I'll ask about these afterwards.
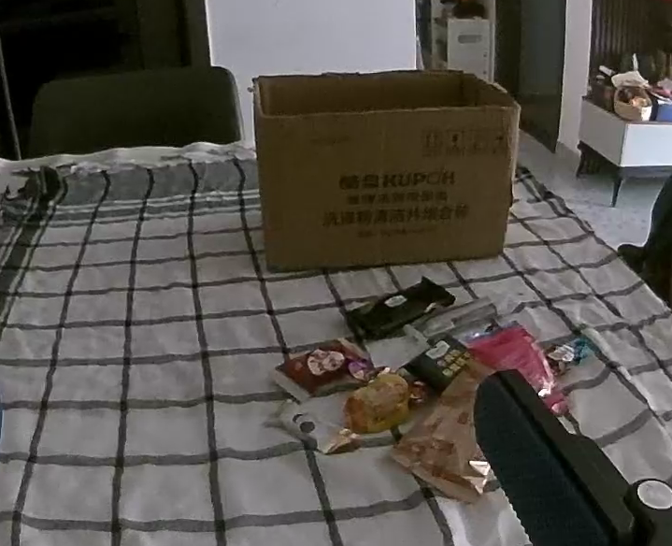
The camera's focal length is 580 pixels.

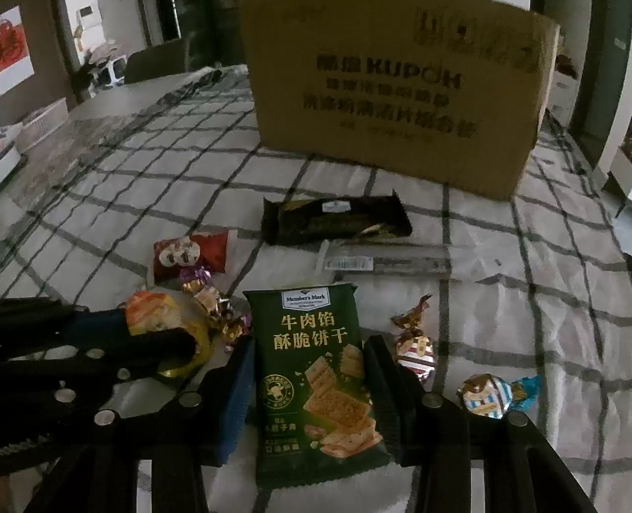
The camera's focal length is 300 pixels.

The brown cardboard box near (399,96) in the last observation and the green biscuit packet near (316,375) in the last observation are 0.183 m apart.
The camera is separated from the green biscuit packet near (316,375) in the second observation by 0.105 m.
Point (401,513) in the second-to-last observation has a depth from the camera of 0.305 m.
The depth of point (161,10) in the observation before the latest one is 1.524 m.
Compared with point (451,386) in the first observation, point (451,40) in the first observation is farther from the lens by 3.134 m.
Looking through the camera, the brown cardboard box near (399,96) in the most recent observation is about 0.183 m away.
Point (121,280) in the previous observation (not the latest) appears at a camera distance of 0.512 m.
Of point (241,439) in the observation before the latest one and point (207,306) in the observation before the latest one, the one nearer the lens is point (241,439) in the observation before the latest one.
